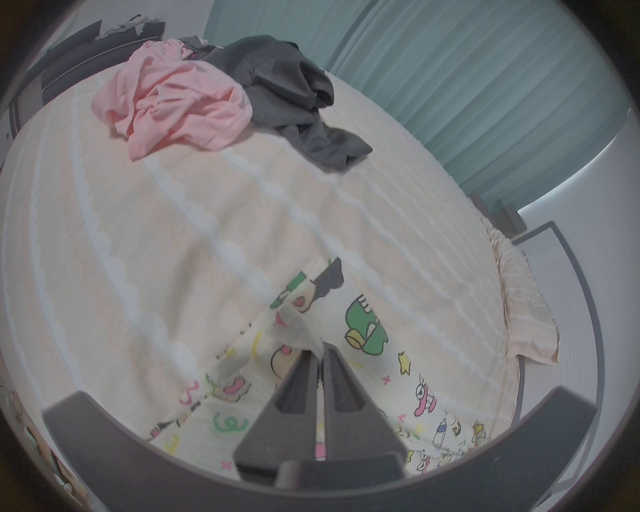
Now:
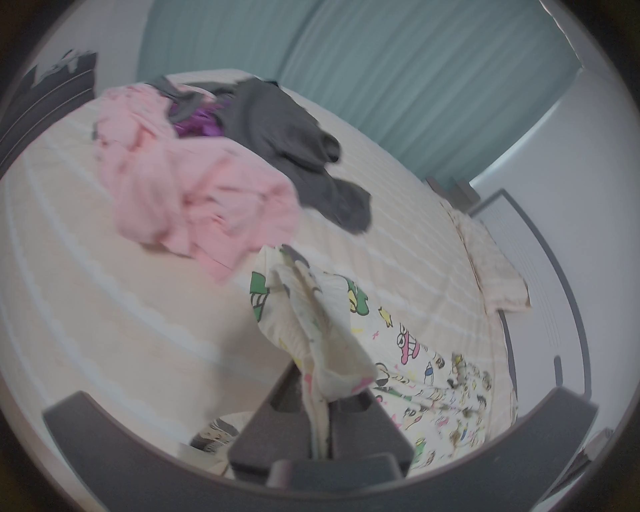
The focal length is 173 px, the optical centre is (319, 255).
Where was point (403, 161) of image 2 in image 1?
[447, 170]
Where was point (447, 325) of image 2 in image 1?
[445, 345]
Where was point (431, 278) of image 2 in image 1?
[438, 273]
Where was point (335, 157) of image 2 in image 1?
[325, 95]
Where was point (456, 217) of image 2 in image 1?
[495, 237]
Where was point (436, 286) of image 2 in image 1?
[444, 287]
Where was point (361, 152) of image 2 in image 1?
[391, 133]
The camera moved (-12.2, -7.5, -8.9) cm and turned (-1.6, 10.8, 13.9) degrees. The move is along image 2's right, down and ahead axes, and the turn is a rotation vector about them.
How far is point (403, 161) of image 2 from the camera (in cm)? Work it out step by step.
Same point in image 1: (447, 170)
Lens distortion: too large to triangulate
Depth ≈ 122.5 cm
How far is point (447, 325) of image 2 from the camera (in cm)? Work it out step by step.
Same point in image 1: (445, 345)
Lens distortion: too large to triangulate
Depth ≈ 31.5 cm
